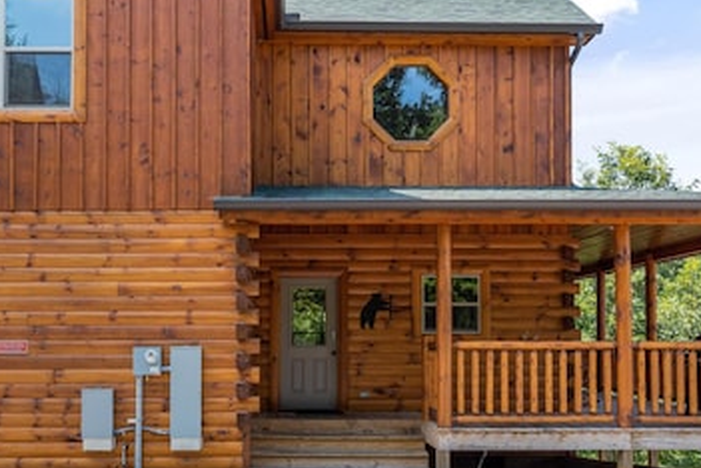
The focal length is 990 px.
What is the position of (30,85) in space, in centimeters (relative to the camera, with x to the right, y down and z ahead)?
(-357, -166, 1085)

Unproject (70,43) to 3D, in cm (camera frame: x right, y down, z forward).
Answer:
(-313, -214, 1086)

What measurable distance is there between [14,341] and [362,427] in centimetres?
437

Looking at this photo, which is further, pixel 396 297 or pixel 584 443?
pixel 396 297

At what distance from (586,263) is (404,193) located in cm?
829

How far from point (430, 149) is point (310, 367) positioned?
3487 millimetres

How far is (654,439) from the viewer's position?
37.0 feet

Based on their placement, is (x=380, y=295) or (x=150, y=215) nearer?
(x=150, y=215)

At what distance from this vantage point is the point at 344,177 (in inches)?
538

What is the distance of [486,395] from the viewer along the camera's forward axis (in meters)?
11.5

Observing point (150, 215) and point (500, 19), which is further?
point (500, 19)

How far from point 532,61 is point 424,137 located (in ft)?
6.22

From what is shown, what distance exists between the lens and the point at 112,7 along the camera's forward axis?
10880mm

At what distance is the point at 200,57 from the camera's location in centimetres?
1094

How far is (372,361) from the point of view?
45.4ft

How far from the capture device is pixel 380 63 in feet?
45.5

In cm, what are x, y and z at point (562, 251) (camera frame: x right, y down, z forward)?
(298, 23, 1409)

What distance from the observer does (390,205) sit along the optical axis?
10540mm

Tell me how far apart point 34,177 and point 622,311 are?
6698 millimetres

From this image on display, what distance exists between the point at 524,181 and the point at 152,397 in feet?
19.8

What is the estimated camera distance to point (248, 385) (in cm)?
1085
